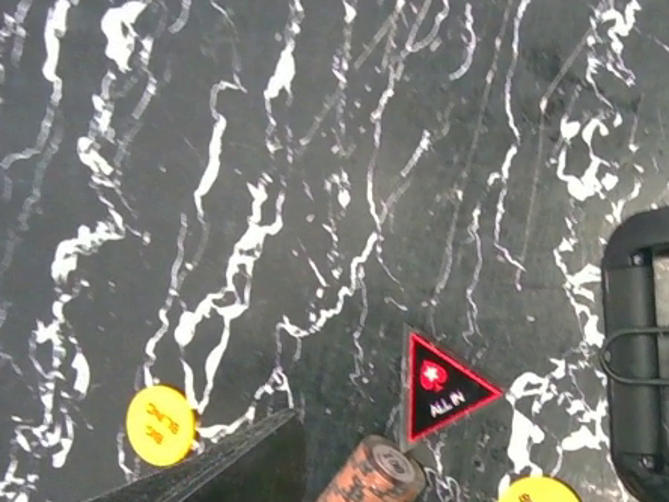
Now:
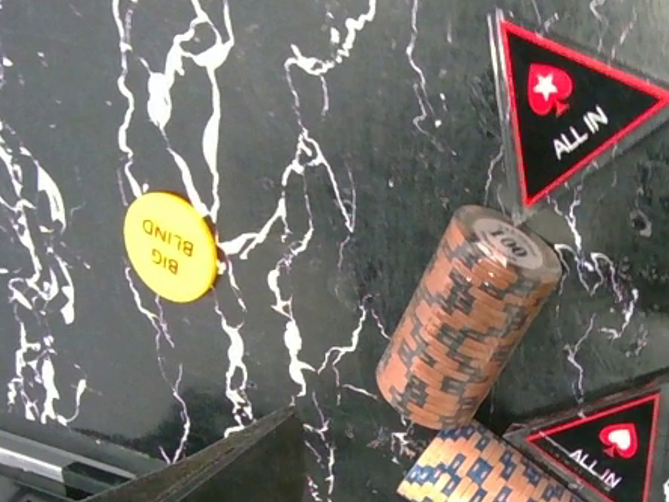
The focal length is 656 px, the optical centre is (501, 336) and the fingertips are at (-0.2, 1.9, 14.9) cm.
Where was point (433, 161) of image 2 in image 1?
[358, 402]
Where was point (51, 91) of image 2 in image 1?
[110, 307]
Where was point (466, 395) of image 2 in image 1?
out of view
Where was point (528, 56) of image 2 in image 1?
[423, 355]
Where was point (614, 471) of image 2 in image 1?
out of view
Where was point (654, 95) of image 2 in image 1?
[491, 391]
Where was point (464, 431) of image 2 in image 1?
out of view
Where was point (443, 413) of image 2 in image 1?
out of view
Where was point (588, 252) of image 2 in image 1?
[445, 476]
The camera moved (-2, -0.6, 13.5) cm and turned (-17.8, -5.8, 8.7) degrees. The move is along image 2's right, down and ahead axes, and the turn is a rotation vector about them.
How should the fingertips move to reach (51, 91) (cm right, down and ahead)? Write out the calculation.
Match in image 1: (110, 307)
Lens distortion: small
Corrected for the turn = (110, 307) rotated by (17.8, 5.8, -8.7) degrees = (164, 158)
Parallax in x = 164 − 51 = 113 px
Pixels from centre = 164 − 501 = -337 px
Depth = (focal length × move right − pixels from centre × move ahead) ÷ parallax = (656 × (-2) − (-337) × 13.5) ÷ 113 = (-1312 − (-4549.5)) ÷ 113 = 3237.5 ÷ 113 = 28.7 cm
Right of the camera ≈ -20.0 cm
Down from the camera ≈ -10.9 cm
Offset = (right, down, depth) − fingertips = (-20.0, -10.9, 28.7) − (-0.2, 1.9, 14.9) = (-19.8, -12.8, 13.8) cm
If I closed now, would that point be between the fingertips? no
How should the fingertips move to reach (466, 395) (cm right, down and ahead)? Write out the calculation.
Match in image 1: out of view, so can't triangulate
Depth by eye ≈ 22.4 cm
Right of the camera = (x − centre x) × depth ÷ focal length = (466 − 501) × 22.4 ÷ 656 = -1.2 cm
Down from the camera = (y − centre y) × depth ÷ focal length = (395 − 336) × 22.4 ÷ 656 = 2.0 cm
Offset = (right, down, depth) − fingertips = (-1.2, 2.0, 22.4) − (-0.2, 1.9, 14.9) = (-1.0, 0.1, 7.5) cm
If I closed now, would that point be between the fingertips? no
